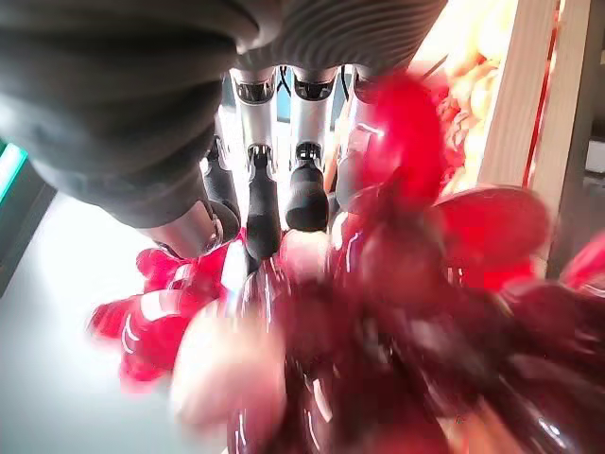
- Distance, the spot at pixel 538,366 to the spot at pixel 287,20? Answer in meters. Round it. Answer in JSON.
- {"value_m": 0.11}
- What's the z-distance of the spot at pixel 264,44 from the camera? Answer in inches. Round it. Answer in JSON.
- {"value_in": 3}
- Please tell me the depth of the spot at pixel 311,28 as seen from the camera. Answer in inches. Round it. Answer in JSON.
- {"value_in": 3}
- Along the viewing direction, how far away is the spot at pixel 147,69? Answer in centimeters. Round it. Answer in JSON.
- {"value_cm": 5}
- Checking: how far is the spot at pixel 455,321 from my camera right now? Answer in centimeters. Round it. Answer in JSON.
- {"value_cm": 9}
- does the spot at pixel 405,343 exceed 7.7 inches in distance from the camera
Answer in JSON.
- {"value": false}
